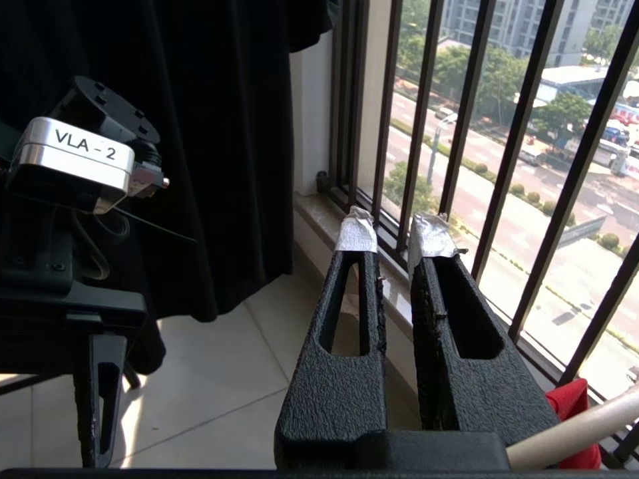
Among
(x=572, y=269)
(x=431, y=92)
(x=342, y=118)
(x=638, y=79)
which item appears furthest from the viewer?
(x=342, y=118)

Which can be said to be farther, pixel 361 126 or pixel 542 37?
pixel 361 126

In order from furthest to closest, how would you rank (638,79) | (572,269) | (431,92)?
(431,92), (572,269), (638,79)

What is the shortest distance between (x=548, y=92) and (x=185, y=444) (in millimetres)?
1059

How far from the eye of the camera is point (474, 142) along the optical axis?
0.84 m

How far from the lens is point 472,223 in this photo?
904mm

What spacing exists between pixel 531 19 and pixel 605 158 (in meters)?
0.26

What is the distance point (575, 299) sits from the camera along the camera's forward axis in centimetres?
71.1

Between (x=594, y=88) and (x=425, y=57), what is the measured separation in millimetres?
401

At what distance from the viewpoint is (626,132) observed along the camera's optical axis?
1.853ft

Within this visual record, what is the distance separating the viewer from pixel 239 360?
47.92 inches

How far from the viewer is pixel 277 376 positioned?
1.17 m

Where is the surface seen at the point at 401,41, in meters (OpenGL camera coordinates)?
(0.192, 0.460, -0.990)

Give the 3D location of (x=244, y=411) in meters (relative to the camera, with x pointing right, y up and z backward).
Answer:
(-0.185, -0.432, -1.092)

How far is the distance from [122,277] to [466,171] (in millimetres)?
671

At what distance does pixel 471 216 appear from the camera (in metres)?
0.90

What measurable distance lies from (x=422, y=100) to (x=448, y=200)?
23.3cm

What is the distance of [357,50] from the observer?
109.5cm

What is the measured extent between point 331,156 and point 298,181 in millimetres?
130

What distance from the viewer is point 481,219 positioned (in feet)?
2.88

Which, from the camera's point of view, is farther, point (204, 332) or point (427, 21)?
point (204, 332)

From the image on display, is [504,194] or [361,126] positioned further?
[361,126]

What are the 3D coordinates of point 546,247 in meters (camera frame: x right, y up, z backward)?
(0.394, -0.015, -0.715)
